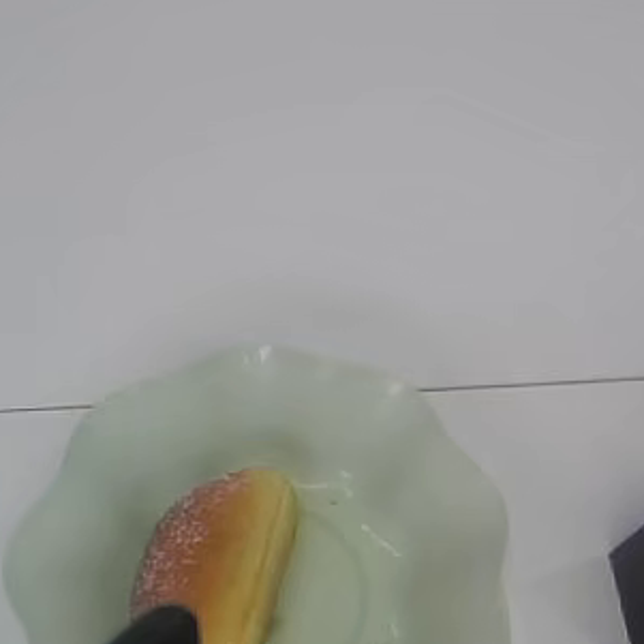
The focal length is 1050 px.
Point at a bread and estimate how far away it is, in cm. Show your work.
Pixel: (217, 559)
Endpoints: (140, 567), (273, 607)
Span in pixels = sqrt((273 - 140)^2 + (607 - 567)^2) = 139 px
Real span: about 6.0 cm
Depth = focal length * real span / span in pixels = 1050 * 6.0 / 139 = 45.3 cm
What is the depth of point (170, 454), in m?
0.502
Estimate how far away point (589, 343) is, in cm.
60.6
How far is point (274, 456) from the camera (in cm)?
52.8
